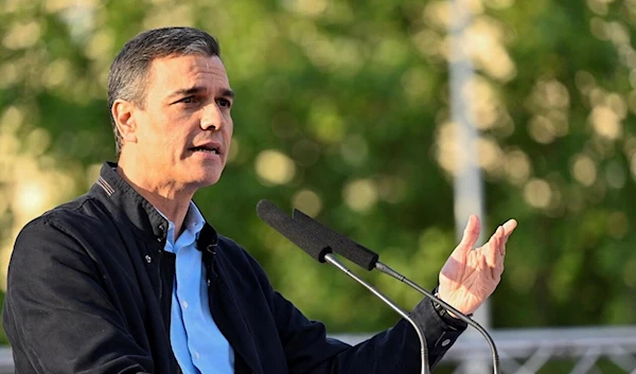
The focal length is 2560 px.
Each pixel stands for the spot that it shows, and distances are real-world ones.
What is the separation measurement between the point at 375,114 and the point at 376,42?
63 cm

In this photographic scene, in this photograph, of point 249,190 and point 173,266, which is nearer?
point 173,266

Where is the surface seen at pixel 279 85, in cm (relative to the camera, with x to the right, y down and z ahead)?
(-33, -87, 2178)

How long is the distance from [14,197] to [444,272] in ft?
54.7

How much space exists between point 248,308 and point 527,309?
16.6m

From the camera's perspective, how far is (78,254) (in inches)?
218

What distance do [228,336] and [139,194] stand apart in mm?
409

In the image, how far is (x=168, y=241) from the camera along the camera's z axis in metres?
6.12

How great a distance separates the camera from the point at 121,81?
6.19 metres

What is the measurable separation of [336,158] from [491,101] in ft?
4.69

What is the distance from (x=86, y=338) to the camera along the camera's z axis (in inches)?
206

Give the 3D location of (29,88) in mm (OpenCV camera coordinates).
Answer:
(-2443, -834, 21672)

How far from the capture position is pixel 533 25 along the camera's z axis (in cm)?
2145

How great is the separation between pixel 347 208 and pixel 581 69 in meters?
2.33

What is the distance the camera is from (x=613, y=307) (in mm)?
22000

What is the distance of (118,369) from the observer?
5.15 m

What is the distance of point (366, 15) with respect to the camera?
2244cm

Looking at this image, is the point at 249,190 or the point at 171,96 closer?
the point at 171,96

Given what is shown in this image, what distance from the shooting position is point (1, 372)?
10812 mm

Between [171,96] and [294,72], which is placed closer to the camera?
[171,96]

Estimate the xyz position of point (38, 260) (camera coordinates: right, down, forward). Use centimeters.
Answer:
(-60, 16, 548)
